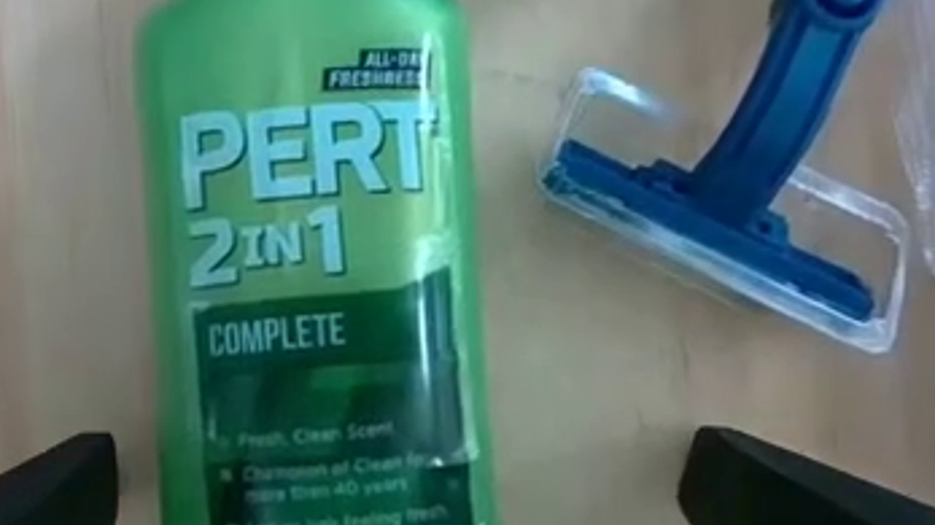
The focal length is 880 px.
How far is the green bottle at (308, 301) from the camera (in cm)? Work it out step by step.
Physical size ≈ 3.2 cm
Edges: (156, 308), (479, 294)
Apparent size = √((479 − 156)² + (308 − 294)²) = 323 px
Distance from the camera = focal length × physical size / apparent size = 880 × 3.2 / 323 = 8.7 cm
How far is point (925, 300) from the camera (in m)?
0.108
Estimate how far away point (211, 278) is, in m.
0.083
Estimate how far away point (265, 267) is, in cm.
8.2
